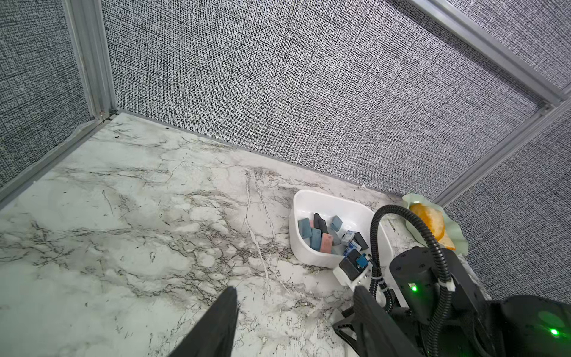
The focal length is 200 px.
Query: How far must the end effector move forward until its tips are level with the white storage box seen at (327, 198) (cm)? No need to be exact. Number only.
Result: 37
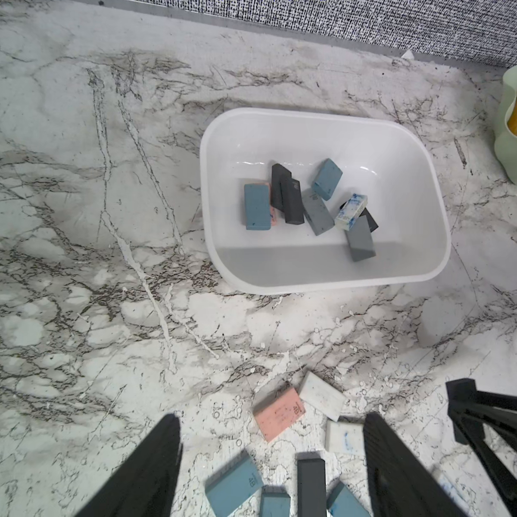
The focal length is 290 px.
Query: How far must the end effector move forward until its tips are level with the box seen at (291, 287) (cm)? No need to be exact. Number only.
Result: 14
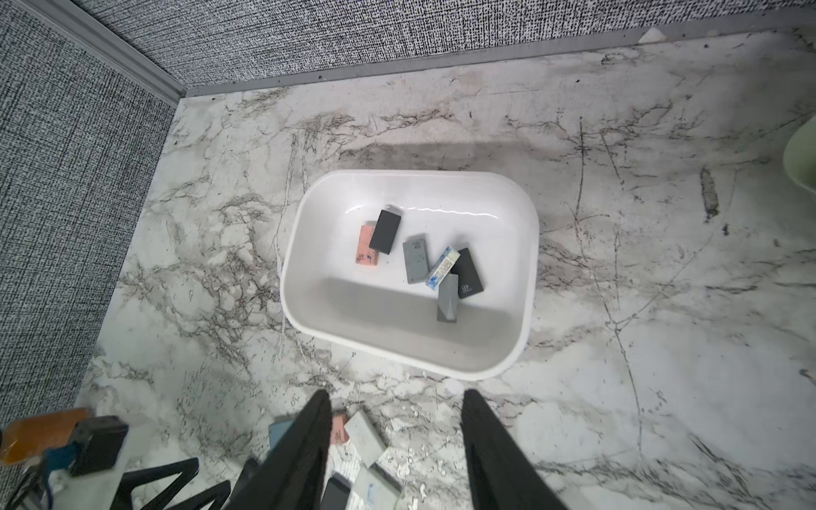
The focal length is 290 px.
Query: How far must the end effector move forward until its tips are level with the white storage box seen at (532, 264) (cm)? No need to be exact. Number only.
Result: 13
